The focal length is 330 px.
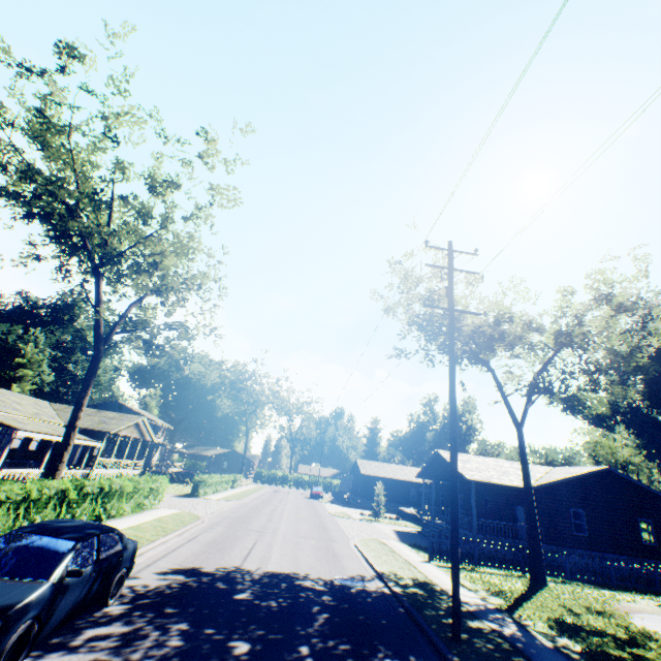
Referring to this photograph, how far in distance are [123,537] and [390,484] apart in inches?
1870

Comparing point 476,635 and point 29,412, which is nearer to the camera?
point 476,635

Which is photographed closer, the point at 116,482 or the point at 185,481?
the point at 116,482

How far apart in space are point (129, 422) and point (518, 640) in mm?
36452

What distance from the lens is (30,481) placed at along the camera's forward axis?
439 inches

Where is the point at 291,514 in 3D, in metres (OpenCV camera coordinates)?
(-3.25, 15.48, 27.75)

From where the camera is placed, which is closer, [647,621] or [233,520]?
[647,621]

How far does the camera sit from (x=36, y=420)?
28266 millimetres

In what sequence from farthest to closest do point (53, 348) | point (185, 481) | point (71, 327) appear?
point (71, 327) → point (53, 348) → point (185, 481)

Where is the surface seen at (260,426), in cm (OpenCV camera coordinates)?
(-1361, 1864, 6450)

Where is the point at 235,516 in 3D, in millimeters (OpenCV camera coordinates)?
(-6384, 12594, 22328)

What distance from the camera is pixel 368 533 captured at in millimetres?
23250

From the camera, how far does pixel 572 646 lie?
351 inches

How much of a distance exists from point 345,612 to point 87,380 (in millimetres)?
18030

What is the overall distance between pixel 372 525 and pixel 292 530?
11.2 meters

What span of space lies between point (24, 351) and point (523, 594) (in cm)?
6651

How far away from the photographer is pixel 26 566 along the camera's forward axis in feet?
18.4

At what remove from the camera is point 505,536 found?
24.8 metres

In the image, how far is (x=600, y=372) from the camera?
1691 centimetres

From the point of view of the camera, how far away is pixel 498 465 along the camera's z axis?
2731 cm

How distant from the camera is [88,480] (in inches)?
535

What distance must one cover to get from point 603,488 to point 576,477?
6.61 ft

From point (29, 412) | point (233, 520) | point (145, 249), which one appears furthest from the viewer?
point (29, 412)
